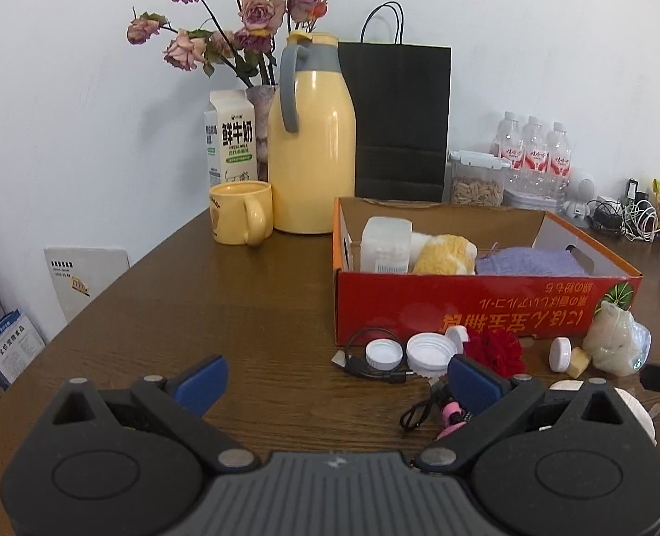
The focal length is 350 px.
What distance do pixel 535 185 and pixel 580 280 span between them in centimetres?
48.0

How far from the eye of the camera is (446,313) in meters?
0.265

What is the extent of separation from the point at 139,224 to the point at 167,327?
0.665m

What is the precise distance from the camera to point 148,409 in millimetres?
74

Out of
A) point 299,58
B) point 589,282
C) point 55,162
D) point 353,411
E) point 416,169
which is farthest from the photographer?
point 55,162

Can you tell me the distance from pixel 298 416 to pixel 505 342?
0.518 ft

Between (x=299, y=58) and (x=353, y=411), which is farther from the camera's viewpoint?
(x=299, y=58)

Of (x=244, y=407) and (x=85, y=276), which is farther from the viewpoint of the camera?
(x=85, y=276)

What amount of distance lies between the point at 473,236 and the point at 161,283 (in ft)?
1.410

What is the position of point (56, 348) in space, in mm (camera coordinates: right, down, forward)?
(-275, 79, 259)

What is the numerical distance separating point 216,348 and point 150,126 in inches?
27.45

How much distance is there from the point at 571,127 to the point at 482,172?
328mm

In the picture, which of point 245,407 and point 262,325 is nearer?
point 245,407

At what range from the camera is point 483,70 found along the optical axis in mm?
597

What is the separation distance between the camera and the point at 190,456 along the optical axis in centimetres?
5.6

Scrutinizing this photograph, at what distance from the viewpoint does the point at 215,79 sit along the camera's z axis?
0.664 metres

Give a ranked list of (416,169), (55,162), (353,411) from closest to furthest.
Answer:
(353,411)
(416,169)
(55,162)

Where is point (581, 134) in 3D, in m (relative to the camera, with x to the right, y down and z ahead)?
(0.592, -0.320, 0.613)

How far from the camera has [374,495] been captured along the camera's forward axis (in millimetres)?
49

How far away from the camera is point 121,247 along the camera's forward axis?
87.3 centimetres

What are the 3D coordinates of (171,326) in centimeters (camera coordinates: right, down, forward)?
(-15.4, 5.6, 30.7)

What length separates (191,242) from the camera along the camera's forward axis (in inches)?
19.66

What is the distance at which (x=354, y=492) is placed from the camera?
0.162 feet
